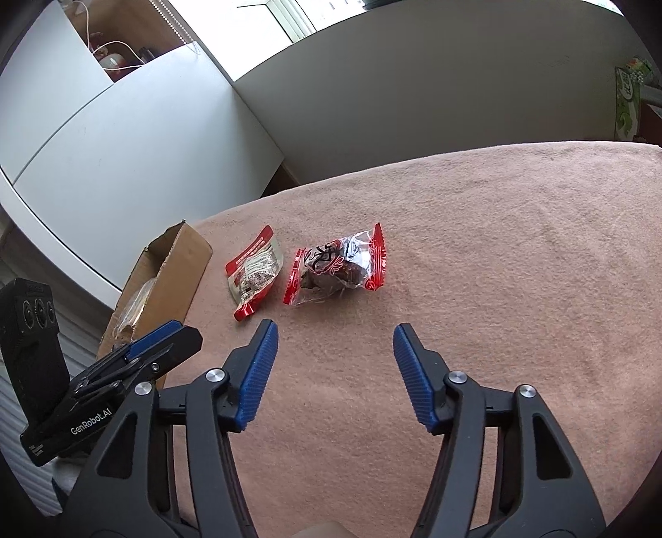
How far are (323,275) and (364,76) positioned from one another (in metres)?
0.569

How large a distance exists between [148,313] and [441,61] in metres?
0.715

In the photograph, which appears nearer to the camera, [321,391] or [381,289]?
[321,391]

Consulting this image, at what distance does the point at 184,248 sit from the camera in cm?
29.2

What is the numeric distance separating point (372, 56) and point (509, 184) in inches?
19.87

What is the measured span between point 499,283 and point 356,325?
0.100 m

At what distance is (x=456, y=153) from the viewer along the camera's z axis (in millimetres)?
221

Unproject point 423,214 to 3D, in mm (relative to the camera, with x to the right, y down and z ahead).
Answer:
(75, -39, 198)

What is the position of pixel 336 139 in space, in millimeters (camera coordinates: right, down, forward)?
(12, -353, 677)

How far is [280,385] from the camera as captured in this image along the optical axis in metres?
0.167

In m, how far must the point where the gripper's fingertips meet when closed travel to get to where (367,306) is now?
0.052

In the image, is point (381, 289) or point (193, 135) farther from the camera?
point (193, 135)

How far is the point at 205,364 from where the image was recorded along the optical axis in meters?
0.214

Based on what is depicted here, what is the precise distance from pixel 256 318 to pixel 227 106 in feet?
2.086

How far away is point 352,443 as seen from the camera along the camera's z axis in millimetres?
120

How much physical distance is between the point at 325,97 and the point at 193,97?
0.346 meters

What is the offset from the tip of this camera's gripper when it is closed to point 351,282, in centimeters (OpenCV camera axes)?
(1.3, -2.2, 4.9)

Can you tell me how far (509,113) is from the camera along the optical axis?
44.6cm

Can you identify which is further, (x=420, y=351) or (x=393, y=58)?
(x=393, y=58)

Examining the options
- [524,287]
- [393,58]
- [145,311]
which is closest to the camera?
[524,287]

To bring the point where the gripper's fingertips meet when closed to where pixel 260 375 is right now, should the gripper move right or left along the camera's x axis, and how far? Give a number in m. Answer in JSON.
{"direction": "left", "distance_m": 0.029}

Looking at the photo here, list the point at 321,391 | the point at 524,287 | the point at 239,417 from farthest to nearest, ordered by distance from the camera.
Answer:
the point at 321,391, the point at 524,287, the point at 239,417

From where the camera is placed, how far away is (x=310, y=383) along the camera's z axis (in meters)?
0.159

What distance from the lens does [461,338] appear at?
0.130 meters

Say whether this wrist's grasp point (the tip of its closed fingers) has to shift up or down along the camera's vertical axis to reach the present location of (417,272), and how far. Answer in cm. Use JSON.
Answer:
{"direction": "up", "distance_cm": 2.9}

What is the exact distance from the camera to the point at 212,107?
0.531m

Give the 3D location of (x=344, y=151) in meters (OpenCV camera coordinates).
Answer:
(0.034, -0.327, 0.707)
